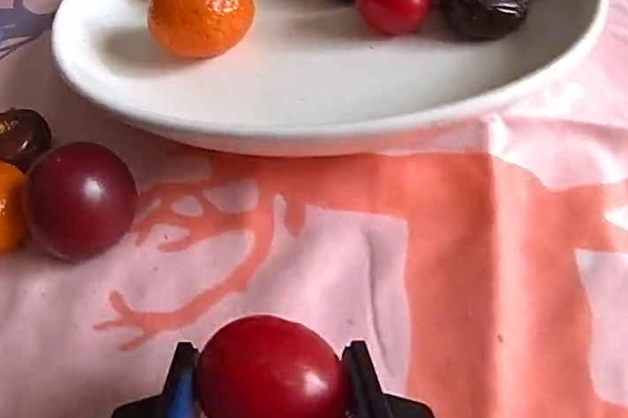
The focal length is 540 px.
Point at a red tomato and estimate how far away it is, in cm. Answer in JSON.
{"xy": [270, 379], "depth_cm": 10.2}
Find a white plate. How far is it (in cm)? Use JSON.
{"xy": [309, 82], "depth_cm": 20.9}
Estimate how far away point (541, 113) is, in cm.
18.2
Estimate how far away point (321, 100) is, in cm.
20.1
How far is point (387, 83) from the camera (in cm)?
20.1
